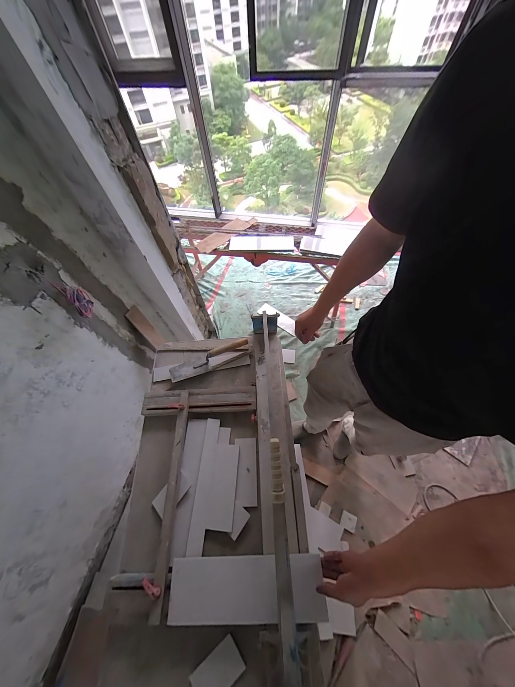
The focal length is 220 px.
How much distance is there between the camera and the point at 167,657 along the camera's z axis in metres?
0.569

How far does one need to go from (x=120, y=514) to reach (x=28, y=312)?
1254 mm

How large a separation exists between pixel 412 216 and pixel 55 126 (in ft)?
2.843

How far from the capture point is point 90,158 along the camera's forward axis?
63.1cm

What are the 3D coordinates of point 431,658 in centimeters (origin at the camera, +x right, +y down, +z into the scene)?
(77.1, 140.0, 98.9)

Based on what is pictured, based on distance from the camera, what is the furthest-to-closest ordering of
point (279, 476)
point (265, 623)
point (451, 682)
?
point (451, 682), point (265, 623), point (279, 476)

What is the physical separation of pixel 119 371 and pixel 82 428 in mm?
270

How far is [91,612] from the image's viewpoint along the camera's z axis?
3.547 feet

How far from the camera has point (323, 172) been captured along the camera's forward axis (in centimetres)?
214.6

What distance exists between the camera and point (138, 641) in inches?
22.71

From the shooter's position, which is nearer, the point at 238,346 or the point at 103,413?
the point at 238,346

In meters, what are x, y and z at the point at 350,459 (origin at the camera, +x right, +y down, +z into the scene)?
(0.567, 0.706, 1.354)

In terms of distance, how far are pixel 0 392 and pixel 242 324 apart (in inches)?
57.04

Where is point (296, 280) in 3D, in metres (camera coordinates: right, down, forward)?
(0.376, -0.604, 2.125)

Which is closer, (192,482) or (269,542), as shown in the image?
(269,542)

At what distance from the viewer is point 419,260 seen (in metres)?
0.374

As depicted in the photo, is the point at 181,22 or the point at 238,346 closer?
the point at 238,346

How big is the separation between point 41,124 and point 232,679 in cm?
145.0

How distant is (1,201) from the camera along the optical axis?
562 mm

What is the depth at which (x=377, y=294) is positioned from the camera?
2.000m

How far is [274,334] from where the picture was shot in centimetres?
93.9

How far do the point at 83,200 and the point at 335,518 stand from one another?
180.5cm

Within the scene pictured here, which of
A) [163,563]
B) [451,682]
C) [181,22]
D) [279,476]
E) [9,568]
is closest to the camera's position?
[279,476]
